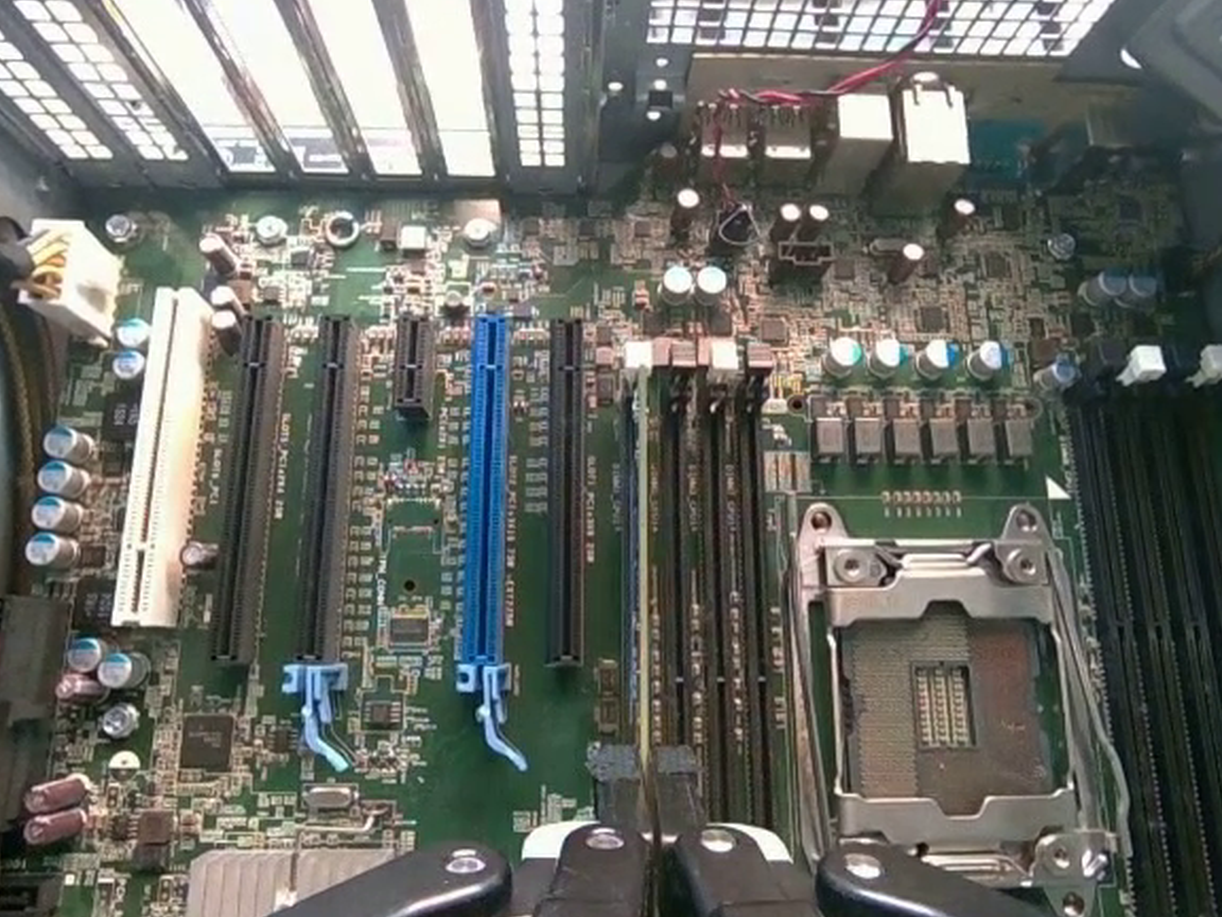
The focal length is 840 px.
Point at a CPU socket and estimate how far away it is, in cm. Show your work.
Position in the image: (943, 697)
Edge pixels: (794, 711), (1100, 711)
Size in the image = 1100 - 794 = 306 px
Physical size ≈ 7.9 cm
Depth = focal length × physical size / size in the image = 840 × 7.9 / 306 = 21.7 cm
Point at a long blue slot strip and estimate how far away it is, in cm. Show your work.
Position in the image: (491, 508)
Edge pixels: (476, 320), (493, 750)
Size in the image = √((493 - 476)² + (750 - 320)²) = 430 px
Physical size ≈ 10.8 cm
Depth = focal length × physical size / size in the image = 840 × 10.8 / 430 = 21.1 cm
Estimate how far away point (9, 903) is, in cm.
18.8
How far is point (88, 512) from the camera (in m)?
0.216
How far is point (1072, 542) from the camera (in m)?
0.226
